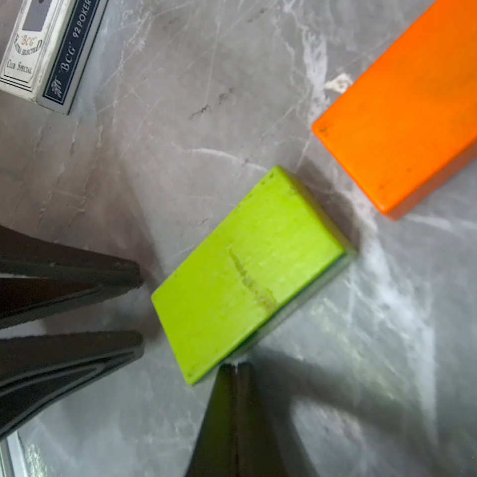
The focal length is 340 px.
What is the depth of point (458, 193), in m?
0.08
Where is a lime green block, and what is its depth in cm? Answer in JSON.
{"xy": [278, 242], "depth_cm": 8.7}
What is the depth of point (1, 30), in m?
0.28
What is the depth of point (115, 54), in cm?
17.5
